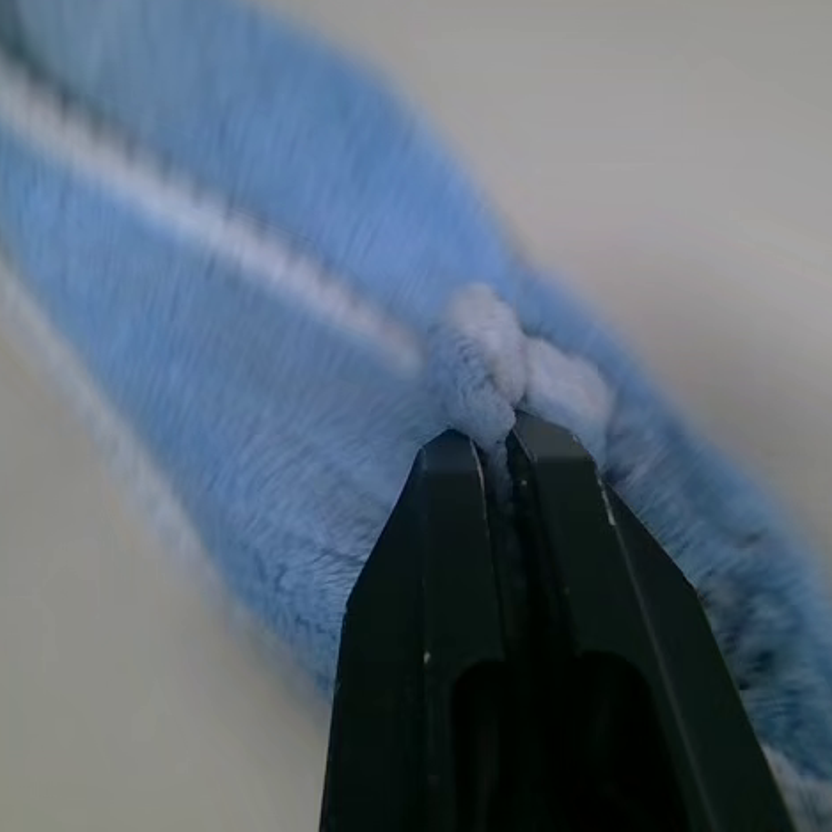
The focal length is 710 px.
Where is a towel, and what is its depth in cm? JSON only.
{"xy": [263, 282], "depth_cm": 11.0}
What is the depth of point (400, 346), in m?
0.11
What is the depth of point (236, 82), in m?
0.12
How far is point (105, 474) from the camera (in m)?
0.11
